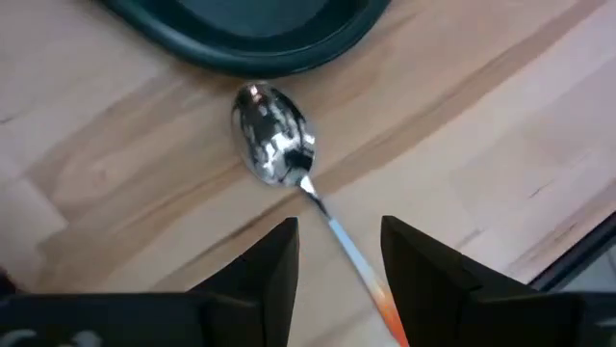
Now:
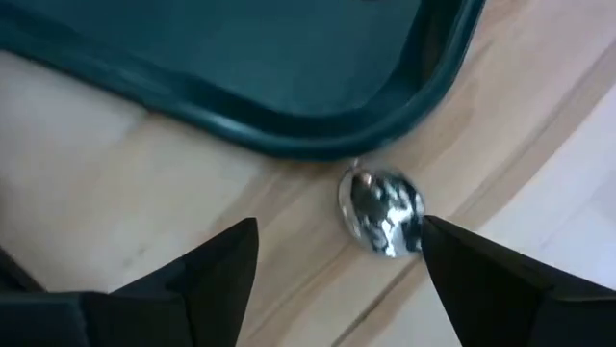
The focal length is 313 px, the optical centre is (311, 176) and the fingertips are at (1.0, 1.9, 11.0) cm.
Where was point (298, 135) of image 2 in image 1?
[210, 45]
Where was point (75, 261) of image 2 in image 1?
out of view
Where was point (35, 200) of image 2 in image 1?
out of view
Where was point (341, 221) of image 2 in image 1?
[235, 142]
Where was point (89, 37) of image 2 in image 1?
out of view
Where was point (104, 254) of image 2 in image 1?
out of view
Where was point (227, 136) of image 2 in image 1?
[144, 30]
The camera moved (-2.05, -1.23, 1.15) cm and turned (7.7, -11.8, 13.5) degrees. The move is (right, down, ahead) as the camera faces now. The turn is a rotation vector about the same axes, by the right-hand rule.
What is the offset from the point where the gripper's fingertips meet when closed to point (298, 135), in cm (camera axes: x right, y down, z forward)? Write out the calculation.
Match in image 1: (210, 45)
Lens distortion: small
Without the rotation = (210, 45) rotated by (-7.7, 11.8, -13.5) degrees = (259, 114)
Disparity in x = 259 − 298 = -39 px
Pixels from centre = 259 − 311 = -52 px
Depth = (focal length × move right − pixels from centre × move ahead) ÷ disparity = (313 × (-2.05) − (-52) × 1.15) ÷ (-39) = (-641.65 − (-59.8)) ÷ (-39) = -581.85 ÷ (-39) = 14.9 cm
Right of the camera = (x − centre x) × depth ÷ focal length = (298 − 311) × 14.9 ÷ 313 = -0.6 cm
Down from the camera = (y − centre y) × depth ÷ focal length = (135 − 176) × 14.9 ÷ 313 = -2.0 cm
Offset = (right, down, depth) − fingertips = (-0.6, -2.0, 14.9) − (1.0, 1.9, 11.0) = (-1.6, -3.9, 3.9) cm
Between the fingers? no
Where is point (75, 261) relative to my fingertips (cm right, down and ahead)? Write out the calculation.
Match in image 1: out of view, so can't triangulate
Depth ≈ 14.6 cm
Right of the camera ≈ -11.2 cm
Down from the camera ≈ 4.0 cm
Offset = (right, down, depth) − fingertips = (-11.2, 4.0, 14.6) − (1.0, 1.9, 11.0) = (-12.2, 2.1, 3.6) cm
Between the fingers? no
